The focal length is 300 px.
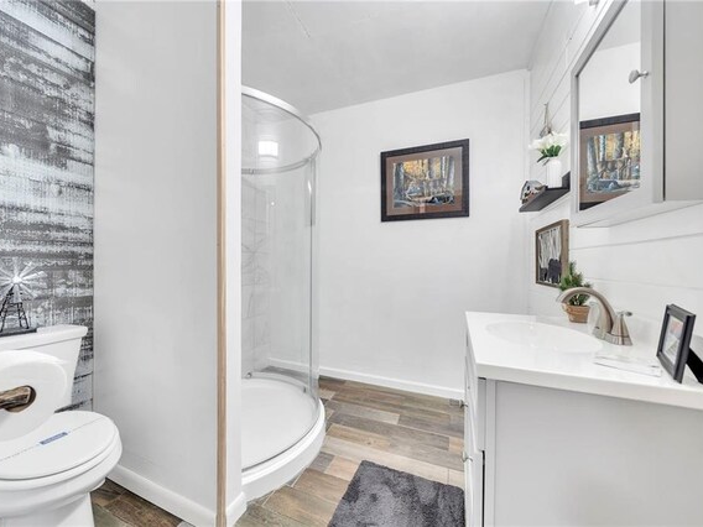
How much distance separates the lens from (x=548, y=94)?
1.79m

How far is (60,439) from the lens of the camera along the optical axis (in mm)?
1062

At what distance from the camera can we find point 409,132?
251 centimetres

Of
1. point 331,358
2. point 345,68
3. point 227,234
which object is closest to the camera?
point 227,234

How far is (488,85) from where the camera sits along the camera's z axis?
228cm

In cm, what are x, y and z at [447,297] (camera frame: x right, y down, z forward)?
(74, 27, 239)

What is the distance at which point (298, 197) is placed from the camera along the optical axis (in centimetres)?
231

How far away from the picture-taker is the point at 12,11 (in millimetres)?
1233

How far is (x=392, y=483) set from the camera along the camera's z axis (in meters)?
1.47

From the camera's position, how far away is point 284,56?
6.77 ft

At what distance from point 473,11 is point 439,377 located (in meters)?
2.42

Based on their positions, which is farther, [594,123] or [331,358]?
[331,358]

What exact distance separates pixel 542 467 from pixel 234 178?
52.7 inches

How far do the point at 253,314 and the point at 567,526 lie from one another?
2.09m

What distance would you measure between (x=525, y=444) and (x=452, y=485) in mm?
961

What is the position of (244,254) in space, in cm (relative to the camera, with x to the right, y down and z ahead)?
(-80, -7, 220)

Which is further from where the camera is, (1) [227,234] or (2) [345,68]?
(2) [345,68]

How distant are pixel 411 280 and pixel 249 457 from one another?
1649 millimetres

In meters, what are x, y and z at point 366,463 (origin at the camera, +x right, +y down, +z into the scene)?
(0.08, 1.06, 1.61)

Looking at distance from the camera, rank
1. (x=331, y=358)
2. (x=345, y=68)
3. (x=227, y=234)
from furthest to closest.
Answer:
(x=331, y=358)
(x=345, y=68)
(x=227, y=234)

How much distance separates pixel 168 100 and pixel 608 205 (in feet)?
5.58

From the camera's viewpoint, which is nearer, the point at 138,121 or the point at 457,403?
the point at 138,121

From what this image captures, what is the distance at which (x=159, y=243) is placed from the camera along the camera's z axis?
1.28 m
